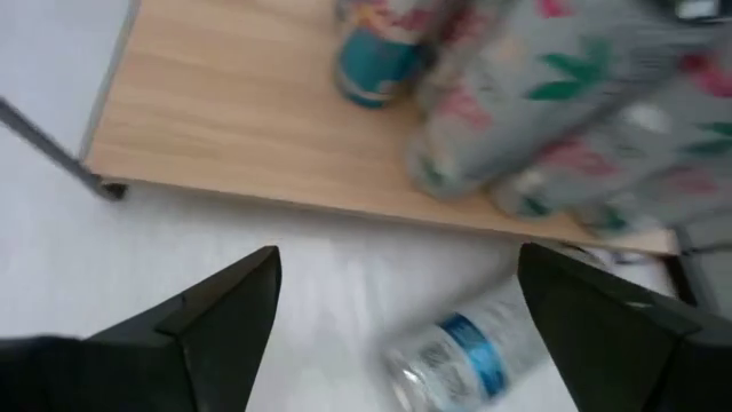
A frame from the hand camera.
How far are you from the carried can at [387, 24]? Measure from the fingertips. I need it in inches. Answer in JSON.
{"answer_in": 5.2}
